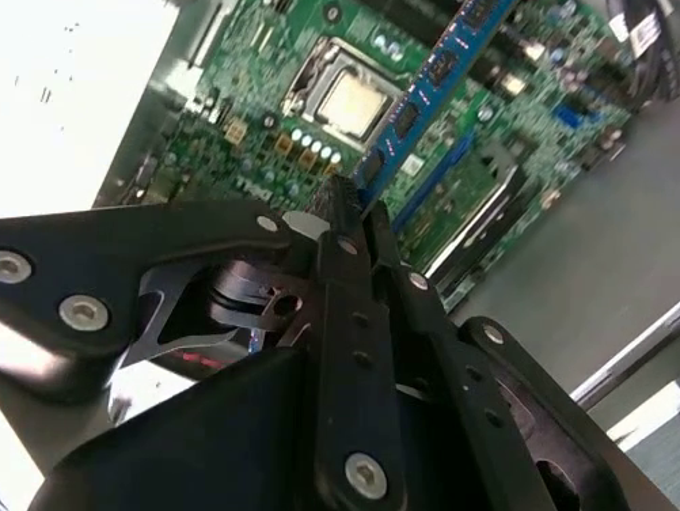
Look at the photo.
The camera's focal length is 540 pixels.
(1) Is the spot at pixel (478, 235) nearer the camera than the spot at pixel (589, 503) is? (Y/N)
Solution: N
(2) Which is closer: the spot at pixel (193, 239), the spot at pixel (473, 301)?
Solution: the spot at pixel (193, 239)
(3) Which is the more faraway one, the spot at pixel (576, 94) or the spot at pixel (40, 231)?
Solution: the spot at pixel (576, 94)
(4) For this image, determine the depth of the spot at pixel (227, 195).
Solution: 36.6 cm
